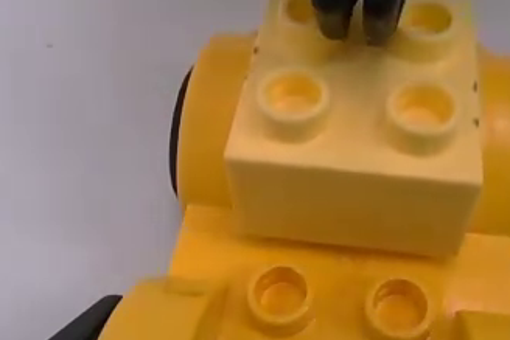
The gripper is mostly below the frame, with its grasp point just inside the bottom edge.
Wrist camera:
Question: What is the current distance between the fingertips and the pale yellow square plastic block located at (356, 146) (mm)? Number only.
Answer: 33

